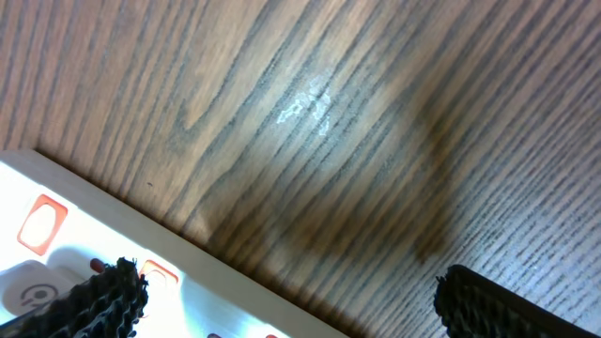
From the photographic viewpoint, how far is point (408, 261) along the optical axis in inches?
4.37

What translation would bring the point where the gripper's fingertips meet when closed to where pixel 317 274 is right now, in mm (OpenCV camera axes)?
(8, 8, 26)

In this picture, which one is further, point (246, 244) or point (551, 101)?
point (246, 244)

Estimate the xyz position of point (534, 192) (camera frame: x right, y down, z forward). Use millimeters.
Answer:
(76, 8, 97)

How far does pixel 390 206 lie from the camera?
109 mm

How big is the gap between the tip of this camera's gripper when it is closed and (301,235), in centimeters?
2.6

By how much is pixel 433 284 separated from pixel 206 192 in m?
0.094

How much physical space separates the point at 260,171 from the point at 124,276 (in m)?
0.056

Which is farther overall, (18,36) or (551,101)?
(18,36)

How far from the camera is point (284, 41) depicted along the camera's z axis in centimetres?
10.7

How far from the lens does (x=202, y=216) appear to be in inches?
5.07

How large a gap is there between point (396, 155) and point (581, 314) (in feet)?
0.263

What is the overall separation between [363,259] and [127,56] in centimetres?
12.4

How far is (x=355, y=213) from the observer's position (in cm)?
11.2

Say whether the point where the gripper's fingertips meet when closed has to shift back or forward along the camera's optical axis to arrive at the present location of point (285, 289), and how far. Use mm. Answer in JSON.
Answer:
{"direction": "forward", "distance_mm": 31}

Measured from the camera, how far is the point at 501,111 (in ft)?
0.310

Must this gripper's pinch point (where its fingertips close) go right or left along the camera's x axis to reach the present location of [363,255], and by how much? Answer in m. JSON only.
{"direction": "right", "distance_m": 0.025}

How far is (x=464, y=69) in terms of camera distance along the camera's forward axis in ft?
0.311

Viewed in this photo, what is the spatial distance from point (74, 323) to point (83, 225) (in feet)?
0.219

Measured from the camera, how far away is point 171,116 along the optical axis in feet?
0.405

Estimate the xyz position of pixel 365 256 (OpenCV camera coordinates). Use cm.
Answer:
(2.6, 3.4, 11.5)

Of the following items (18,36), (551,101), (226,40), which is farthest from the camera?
(18,36)

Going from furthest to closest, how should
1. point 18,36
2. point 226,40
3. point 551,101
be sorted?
point 18,36, point 226,40, point 551,101

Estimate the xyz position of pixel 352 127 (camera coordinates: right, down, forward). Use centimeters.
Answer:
(1.9, -1.4, 10.7)

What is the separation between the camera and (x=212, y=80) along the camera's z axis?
11.6 centimetres
